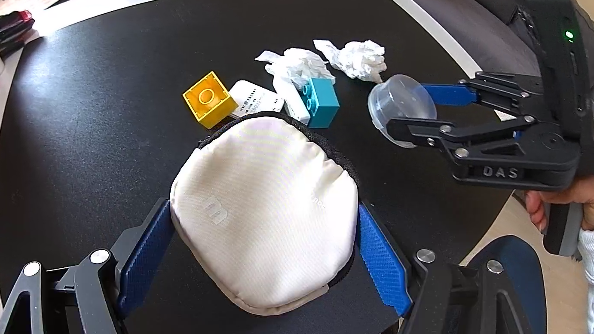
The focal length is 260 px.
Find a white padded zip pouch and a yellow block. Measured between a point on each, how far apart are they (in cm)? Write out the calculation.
White padded zip pouch: pixel (263, 208), depth: about 10.6 cm
Yellow block: pixel (208, 100), depth: about 20.1 cm
Offset in the image plane: about 7.1 cm
Depth offset = 20.1 - 10.6 = 9.5 cm
Straight-line distance = sqrt(offset in the image plane^2 + depth offset^2) = sqrt(7.1^2 + 9.5^2) = 11.9 cm
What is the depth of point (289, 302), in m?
0.091
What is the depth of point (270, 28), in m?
0.305
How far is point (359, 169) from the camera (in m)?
0.214
